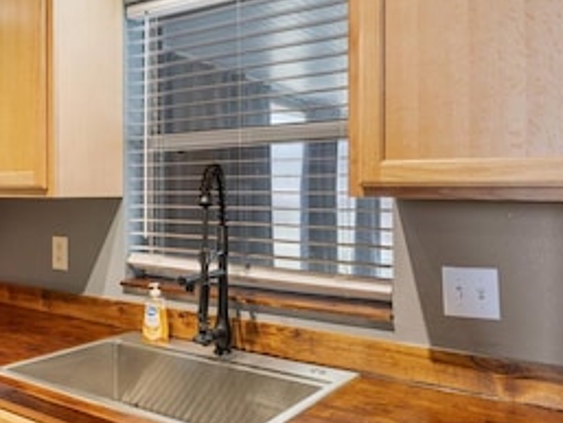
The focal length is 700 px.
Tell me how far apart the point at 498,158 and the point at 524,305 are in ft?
1.38

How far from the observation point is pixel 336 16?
188 cm

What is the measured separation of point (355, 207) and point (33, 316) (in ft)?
3.97

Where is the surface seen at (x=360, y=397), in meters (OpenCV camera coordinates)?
(0.16, 0.40, 1.49)

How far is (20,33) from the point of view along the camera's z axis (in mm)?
2033

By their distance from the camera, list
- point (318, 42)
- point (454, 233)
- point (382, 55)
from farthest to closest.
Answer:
1. point (318, 42)
2. point (454, 233)
3. point (382, 55)

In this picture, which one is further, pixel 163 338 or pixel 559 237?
pixel 163 338

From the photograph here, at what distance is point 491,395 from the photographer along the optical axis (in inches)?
59.9

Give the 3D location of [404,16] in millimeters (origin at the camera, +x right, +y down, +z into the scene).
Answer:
(209, -341, 1353)

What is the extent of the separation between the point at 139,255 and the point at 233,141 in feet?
1.61

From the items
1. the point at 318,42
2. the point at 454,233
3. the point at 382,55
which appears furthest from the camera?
the point at 318,42

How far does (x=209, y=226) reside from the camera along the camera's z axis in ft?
6.87

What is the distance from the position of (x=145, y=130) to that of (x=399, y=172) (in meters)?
1.13

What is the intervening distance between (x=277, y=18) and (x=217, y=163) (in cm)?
43

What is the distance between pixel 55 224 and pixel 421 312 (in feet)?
4.49

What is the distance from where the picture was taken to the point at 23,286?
247 centimetres

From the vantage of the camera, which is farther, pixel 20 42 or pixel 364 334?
pixel 20 42

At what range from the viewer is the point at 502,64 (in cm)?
126

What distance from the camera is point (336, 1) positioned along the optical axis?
1888 mm

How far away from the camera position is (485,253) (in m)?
1.58

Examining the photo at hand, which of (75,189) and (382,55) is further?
(75,189)

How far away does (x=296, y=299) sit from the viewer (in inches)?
72.5

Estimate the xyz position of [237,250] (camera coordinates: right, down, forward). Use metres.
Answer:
(-0.13, 0.12, 2.04)
